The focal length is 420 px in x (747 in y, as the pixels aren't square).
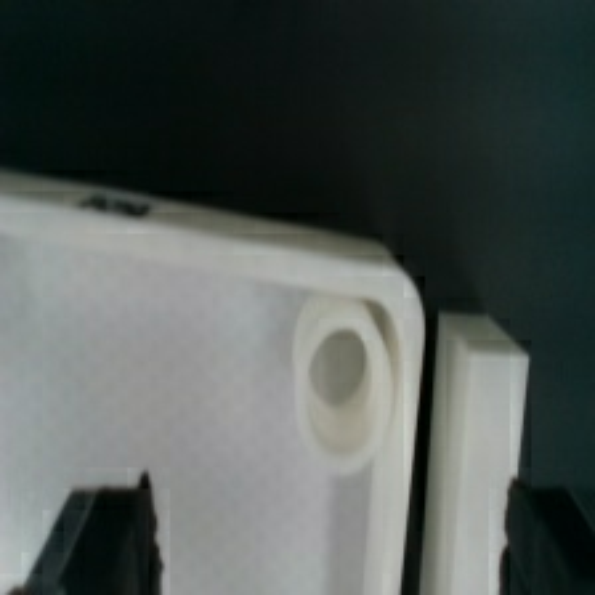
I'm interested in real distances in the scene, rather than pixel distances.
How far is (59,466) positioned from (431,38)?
17.2 centimetres

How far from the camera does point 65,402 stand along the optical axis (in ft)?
0.541

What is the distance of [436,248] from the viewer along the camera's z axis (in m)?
0.167

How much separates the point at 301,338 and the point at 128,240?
0.059 metres

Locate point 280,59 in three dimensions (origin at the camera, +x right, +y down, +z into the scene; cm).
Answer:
(-0.8, -4.9, 15.5)

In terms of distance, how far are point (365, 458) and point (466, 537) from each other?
43mm

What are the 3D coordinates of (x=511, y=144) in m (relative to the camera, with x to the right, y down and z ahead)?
(0.081, -0.032, 0.164)

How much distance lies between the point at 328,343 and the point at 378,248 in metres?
0.029

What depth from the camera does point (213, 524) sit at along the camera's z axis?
17.5 centimetres

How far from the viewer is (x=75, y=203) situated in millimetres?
138

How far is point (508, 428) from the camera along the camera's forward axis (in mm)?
146

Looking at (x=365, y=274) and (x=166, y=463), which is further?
(x=166, y=463)

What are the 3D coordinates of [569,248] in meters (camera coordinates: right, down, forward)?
(0.108, -0.010, 0.170)

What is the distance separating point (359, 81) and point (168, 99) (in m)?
0.071

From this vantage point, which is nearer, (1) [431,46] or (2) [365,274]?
(2) [365,274]

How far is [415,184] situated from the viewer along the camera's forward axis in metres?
0.164

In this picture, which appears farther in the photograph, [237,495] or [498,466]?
[237,495]

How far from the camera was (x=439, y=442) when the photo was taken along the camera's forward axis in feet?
0.530

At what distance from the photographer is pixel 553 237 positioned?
0.555 ft

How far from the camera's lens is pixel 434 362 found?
0.553 ft

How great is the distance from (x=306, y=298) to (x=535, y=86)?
99mm
